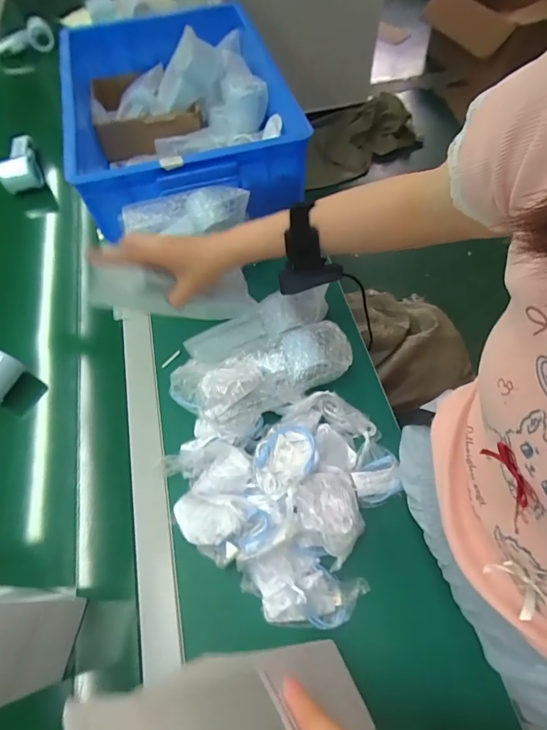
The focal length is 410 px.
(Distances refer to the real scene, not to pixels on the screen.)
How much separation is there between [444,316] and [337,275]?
1076 millimetres

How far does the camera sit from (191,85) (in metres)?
0.72

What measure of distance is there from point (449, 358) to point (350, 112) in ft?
4.72

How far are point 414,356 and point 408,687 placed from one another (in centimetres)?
97.9

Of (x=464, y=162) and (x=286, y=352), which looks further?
(x=286, y=352)

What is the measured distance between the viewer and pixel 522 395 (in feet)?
0.69

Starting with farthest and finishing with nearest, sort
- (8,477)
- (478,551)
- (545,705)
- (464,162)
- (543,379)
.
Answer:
(8,477) → (545,705) → (478,551) → (464,162) → (543,379)

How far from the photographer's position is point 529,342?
0.20 metres

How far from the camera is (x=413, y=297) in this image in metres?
1.48

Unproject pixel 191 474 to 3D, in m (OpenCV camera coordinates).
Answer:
(-0.098, 0.130, 0.494)

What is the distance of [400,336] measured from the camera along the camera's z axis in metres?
1.28

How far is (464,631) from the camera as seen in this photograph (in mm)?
437

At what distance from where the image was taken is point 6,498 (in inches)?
25.08

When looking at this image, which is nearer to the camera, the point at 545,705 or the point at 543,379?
the point at 543,379

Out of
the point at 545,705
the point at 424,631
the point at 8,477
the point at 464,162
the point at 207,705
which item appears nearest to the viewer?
the point at 464,162

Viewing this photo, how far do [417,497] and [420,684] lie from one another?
17.6 cm

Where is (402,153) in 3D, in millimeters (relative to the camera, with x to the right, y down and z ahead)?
(647, -1060, 2030)

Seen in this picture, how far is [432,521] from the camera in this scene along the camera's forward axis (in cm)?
40.0

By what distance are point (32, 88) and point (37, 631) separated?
1246 millimetres

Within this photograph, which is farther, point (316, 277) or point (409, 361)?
point (409, 361)

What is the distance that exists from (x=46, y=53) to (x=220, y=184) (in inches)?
30.64

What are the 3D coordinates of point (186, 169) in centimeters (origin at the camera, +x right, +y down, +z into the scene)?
(-11.8, -26.5, 55.0)

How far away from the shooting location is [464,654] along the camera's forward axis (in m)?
0.43
